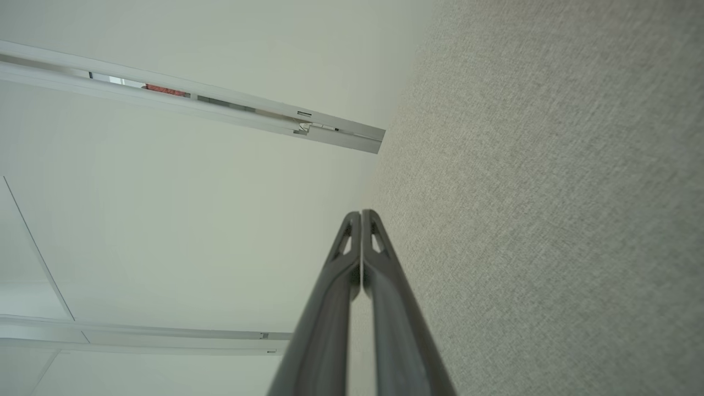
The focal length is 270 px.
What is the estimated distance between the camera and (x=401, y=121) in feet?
1.187

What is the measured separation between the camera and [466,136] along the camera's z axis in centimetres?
21.8

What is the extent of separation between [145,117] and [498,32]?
0.773m

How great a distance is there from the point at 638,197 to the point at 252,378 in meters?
1.383

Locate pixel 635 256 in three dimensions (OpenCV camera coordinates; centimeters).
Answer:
(11.9, 2.5, 10.8)

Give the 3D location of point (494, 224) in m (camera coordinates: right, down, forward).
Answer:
(0.094, 0.018, 0.176)

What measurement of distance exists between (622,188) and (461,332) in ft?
0.432

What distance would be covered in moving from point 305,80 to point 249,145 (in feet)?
0.755

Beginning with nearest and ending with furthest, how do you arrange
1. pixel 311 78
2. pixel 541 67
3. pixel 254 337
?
1. pixel 541 67
2. pixel 311 78
3. pixel 254 337

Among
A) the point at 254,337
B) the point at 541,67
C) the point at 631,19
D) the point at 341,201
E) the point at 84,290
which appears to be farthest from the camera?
the point at 254,337

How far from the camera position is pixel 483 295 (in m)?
0.177

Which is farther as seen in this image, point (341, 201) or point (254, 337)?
point (254, 337)

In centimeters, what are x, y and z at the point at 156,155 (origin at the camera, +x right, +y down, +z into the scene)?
(-52.0, -11.1, 71.2)

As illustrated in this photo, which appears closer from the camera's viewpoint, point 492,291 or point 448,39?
point 492,291

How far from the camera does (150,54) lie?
585 millimetres

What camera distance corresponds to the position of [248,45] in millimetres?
597

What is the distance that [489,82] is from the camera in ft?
0.663

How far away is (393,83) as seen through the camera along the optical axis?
680mm

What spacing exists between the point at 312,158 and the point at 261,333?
90.3 cm

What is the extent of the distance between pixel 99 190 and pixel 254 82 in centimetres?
55.9

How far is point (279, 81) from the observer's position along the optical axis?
0.648m

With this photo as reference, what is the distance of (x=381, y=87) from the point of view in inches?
26.91

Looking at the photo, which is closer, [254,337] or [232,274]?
[232,274]
